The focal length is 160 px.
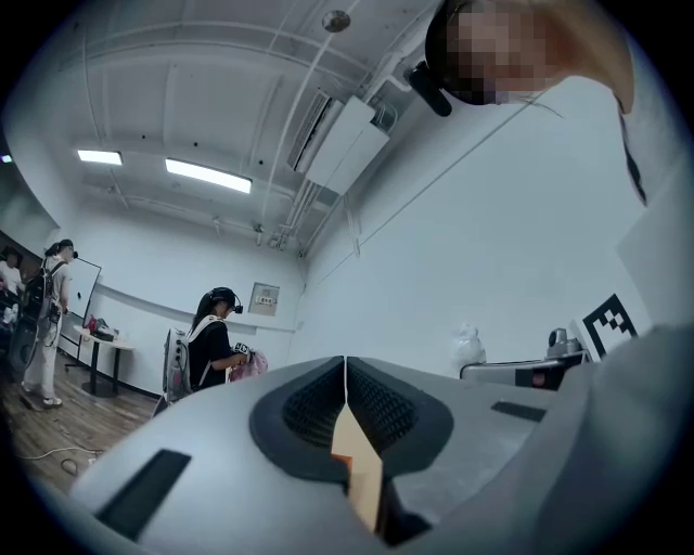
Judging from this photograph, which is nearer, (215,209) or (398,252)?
(398,252)

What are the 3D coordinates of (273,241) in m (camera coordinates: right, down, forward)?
(-1.459, -0.720, 3.032)

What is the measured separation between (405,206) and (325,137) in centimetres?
106.6

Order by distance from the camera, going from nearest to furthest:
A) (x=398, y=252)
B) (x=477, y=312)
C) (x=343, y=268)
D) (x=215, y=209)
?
(x=477, y=312), (x=398, y=252), (x=343, y=268), (x=215, y=209)

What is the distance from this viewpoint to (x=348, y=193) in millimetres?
2259

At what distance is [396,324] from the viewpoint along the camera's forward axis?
3.482 ft

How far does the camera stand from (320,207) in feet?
8.278

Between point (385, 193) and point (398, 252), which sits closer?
point (398, 252)

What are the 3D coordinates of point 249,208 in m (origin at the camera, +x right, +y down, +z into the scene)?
(-1.745, -1.233, 2.544)

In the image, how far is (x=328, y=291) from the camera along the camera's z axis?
217.2 centimetres

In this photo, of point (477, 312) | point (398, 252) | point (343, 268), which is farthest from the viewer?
point (343, 268)

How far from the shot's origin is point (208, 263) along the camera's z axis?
7.771 feet

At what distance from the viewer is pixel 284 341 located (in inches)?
105.43

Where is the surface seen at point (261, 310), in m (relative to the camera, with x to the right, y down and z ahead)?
(-1.510, 0.585, 2.659)

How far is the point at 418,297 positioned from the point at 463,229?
1.594 ft

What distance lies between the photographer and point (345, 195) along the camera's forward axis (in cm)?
209.1

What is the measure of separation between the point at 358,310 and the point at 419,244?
0.787m

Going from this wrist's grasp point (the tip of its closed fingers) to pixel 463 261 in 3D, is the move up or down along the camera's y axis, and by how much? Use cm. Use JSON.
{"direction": "up", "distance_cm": 13.7}

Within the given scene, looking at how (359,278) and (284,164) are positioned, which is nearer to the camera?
(359,278)

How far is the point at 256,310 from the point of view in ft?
8.547

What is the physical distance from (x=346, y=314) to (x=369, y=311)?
364 mm

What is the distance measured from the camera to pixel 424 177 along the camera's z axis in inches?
43.84

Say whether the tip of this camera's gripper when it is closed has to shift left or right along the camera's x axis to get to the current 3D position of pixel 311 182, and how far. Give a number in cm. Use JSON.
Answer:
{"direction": "left", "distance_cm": 50.2}

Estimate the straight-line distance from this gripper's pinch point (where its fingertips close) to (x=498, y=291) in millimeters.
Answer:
822

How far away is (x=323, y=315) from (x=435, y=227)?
1.681 m

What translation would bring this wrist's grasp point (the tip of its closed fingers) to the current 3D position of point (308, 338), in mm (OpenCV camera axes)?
(-617, 903, 2308)

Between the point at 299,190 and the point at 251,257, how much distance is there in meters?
1.618
